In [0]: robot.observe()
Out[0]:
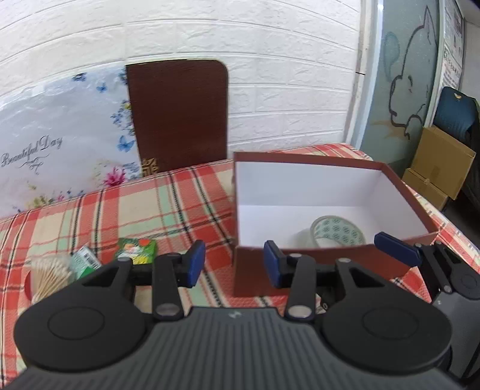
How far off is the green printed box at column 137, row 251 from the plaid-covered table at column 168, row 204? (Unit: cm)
Around 12.3 centimeters.
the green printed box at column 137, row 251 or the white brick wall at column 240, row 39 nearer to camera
The green printed box.
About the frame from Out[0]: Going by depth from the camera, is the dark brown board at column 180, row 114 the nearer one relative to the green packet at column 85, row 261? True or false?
False.
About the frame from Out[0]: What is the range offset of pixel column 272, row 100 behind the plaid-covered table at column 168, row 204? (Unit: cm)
Around 14.6 centimeters.
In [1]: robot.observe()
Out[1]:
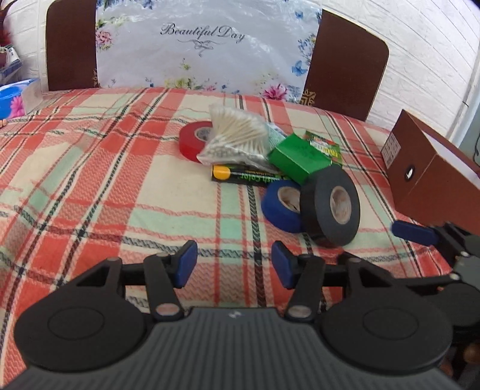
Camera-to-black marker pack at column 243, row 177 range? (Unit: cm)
Around 22.7 centimeters.
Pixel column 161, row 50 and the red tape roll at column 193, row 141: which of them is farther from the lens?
Pixel column 161, row 50.
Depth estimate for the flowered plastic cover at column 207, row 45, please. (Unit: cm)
Around 37.5 centimeters.
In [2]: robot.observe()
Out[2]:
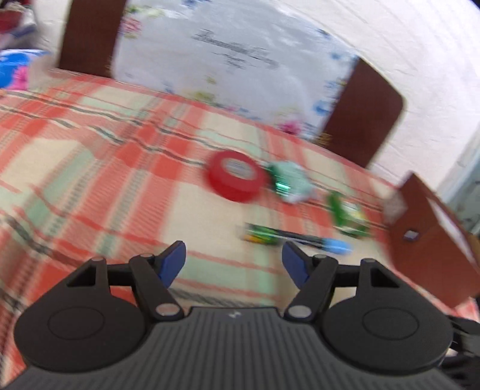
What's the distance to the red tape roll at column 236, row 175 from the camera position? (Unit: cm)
Around 24.5 centimeters.
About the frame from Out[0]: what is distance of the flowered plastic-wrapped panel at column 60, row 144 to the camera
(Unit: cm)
Around 33.2 centimeters.
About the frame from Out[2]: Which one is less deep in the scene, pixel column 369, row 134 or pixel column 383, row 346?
Pixel column 383, row 346.
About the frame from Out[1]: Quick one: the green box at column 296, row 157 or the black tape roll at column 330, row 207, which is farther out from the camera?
The green box.
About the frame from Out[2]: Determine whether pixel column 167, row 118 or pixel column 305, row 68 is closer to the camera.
Pixel column 167, row 118.
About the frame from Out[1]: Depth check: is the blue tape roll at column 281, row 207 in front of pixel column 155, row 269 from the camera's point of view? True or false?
False.
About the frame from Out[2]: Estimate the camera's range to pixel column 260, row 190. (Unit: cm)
Around 24.5 centimeters.
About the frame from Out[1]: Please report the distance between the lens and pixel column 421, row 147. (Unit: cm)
Around 22.3 centimeters.
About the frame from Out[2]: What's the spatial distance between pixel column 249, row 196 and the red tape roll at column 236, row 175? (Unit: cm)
Around 2.7 centimeters.
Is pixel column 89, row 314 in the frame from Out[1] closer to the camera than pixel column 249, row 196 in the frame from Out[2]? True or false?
True.
